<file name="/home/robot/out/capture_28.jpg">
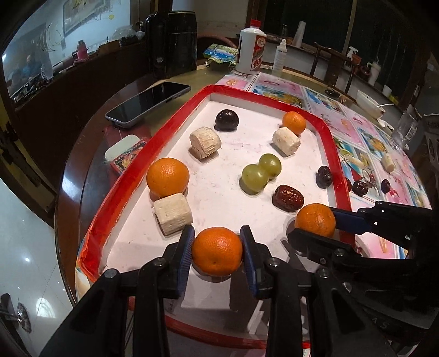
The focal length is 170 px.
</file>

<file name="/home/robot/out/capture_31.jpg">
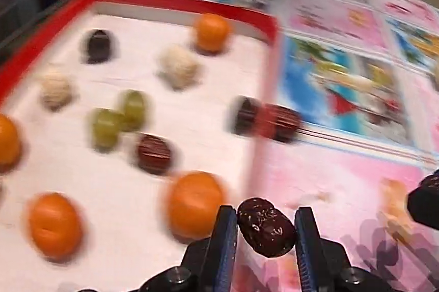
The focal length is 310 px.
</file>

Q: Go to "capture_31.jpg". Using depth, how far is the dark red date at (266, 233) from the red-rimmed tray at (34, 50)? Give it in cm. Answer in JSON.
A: {"result_cm": 24.4}
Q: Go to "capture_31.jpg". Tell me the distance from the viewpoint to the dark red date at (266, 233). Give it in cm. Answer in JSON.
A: {"result_cm": 10.7}
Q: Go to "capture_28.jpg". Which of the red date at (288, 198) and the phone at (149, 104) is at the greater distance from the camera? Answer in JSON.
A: {"result": "phone"}
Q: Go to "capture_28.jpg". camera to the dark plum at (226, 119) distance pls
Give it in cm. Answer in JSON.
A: {"result_cm": 19.8}
